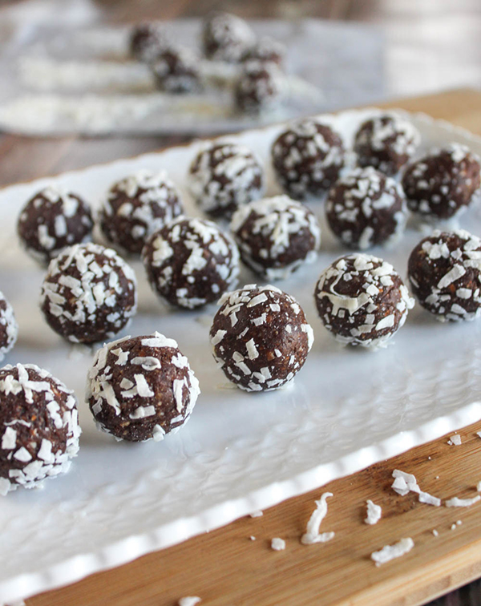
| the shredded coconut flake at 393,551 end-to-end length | 0.4 in |
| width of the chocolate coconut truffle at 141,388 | 1.2 in |
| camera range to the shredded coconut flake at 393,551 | 9.8 in |
